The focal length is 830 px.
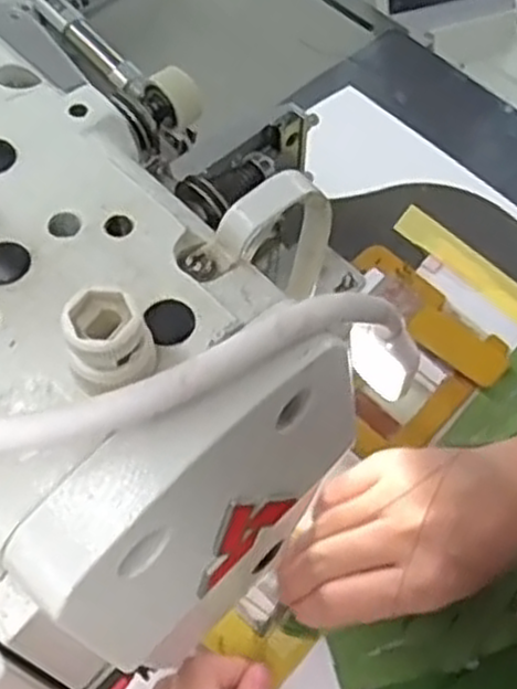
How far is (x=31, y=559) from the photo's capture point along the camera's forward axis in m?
0.19

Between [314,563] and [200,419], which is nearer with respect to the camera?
[200,419]

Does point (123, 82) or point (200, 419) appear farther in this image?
point (123, 82)

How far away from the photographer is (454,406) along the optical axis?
47.2 cm

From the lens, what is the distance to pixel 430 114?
22.98 inches

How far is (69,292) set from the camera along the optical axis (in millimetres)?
210

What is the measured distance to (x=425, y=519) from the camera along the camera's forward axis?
355mm

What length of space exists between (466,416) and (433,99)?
0.25m

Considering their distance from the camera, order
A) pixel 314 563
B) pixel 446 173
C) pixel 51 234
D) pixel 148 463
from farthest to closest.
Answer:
pixel 446 173, pixel 314 563, pixel 51 234, pixel 148 463

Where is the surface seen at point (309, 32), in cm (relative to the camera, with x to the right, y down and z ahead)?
(4.0, -24.6, 63.3)

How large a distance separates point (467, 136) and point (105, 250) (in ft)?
1.38

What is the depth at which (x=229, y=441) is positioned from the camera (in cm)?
20.0

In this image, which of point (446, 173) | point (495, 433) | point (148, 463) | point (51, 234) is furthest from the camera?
point (446, 173)

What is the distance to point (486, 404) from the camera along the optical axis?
0.47 meters

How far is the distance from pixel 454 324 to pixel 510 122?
186 mm

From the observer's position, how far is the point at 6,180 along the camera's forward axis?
22.7 centimetres

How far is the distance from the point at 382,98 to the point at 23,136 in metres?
0.41

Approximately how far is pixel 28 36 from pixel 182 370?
0.36 m

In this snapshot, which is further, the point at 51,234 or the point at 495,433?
the point at 495,433

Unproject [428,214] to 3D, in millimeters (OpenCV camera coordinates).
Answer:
(113, -87, 541)

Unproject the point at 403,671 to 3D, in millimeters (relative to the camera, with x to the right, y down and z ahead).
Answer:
(71, 155, 413)

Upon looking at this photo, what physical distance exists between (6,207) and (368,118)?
42.0 cm

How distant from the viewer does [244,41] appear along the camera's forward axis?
0.64 metres
